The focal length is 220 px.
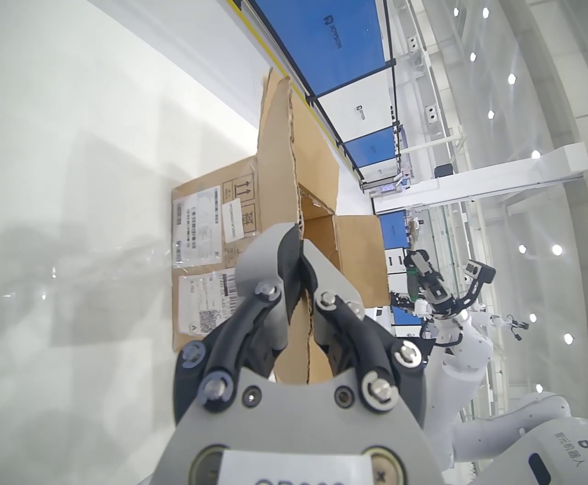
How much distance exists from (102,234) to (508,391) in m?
7.385

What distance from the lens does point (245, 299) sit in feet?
0.289

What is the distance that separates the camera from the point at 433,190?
15.965 feet

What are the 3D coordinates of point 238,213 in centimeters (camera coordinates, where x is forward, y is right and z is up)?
(25.3, -7.1, 3.4)

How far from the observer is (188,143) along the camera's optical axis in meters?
0.363

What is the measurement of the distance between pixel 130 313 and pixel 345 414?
294 millimetres

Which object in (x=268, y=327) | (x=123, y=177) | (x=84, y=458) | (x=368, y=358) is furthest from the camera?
(x=123, y=177)

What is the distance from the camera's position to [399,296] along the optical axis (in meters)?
2.301

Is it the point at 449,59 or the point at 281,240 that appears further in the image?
the point at 449,59

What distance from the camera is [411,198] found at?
5.239 m

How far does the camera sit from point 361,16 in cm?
188.1

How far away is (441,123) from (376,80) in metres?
3.215

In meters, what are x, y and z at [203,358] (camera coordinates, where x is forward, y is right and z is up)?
(0.070, -0.031, -0.038)

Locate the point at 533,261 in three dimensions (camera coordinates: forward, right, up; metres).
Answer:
(4.428, 5.077, -0.411)

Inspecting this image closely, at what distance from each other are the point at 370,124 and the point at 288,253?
4.088 meters

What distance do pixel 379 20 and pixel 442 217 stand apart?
5264 mm

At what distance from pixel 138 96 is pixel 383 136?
4.214 meters

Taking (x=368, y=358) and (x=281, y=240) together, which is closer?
(x=368, y=358)

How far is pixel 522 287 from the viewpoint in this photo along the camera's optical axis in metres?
4.600

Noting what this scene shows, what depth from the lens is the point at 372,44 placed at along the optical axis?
218.0 cm

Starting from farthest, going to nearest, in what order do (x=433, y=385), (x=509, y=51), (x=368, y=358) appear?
(x=509, y=51) > (x=433, y=385) > (x=368, y=358)

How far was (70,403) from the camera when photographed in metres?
0.189

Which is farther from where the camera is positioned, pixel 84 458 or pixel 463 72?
pixel 463 72
